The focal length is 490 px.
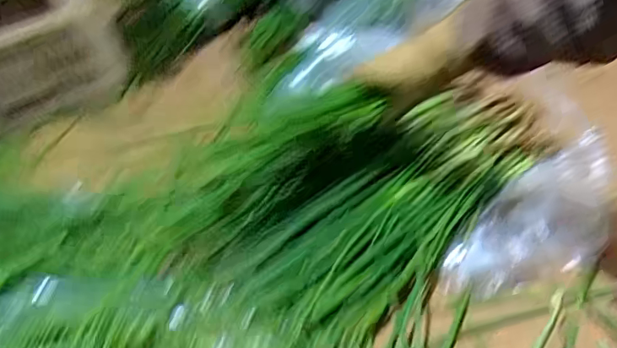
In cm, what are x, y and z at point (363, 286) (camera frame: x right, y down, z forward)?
(6.5, 13.5, 59.0)

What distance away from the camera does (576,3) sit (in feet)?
1.326

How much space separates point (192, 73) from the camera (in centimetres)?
102.9

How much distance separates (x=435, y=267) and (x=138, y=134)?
70.8 centimetres

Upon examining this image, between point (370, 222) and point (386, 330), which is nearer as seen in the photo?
point (386, 330)

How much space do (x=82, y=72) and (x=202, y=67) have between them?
24.4cm

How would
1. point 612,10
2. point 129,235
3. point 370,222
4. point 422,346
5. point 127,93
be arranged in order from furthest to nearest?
1. point 127,93
2. point 129,235
3. point 370,222
4. point 422,346
5. point 612,10

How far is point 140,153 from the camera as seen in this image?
41.91 inches

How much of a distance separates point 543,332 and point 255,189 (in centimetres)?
38.4

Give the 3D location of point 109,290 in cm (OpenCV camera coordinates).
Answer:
(-25.0, 14.6, 60.9)

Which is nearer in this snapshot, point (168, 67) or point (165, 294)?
point (165, 294)

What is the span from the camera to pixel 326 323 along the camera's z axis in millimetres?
564

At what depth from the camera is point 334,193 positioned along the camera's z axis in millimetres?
630

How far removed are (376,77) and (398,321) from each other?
286 millimetres

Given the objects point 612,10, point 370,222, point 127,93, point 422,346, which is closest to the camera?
point 612,10

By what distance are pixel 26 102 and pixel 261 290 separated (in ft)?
2.132

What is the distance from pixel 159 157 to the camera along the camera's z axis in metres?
1.107

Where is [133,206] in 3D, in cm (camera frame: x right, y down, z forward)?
(-25.7, 4.8, 71.3)

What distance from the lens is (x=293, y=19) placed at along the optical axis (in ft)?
3.376

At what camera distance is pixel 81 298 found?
1.937 ft

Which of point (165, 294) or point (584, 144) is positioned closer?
point (165, 294)

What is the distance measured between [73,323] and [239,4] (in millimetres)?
704

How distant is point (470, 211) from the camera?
641 mm
